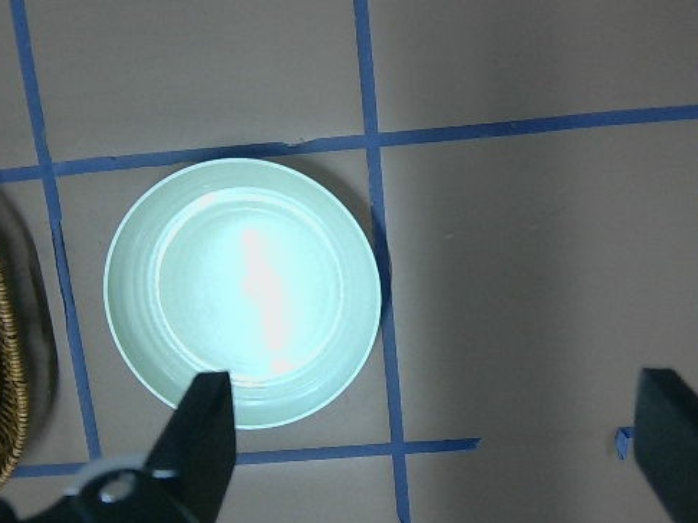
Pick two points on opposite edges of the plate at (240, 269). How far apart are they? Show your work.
True span ≈ 19.4 cm
Edge pixels: (109, 248), (375, 333)
Apparent span = √((375 − 109)² + (333 − 248)²) = 279 px
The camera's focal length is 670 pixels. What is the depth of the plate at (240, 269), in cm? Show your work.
Depth = focal length × true span / apparent span = 670 × 19.4 / 279 = 46.6 cm
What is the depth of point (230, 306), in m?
0.490
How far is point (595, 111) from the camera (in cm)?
46.3
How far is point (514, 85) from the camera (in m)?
0.461
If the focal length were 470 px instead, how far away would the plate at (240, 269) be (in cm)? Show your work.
Depth = focal length × true span / apparent span = 470 × 19.4 / 279 = 32.7 cm
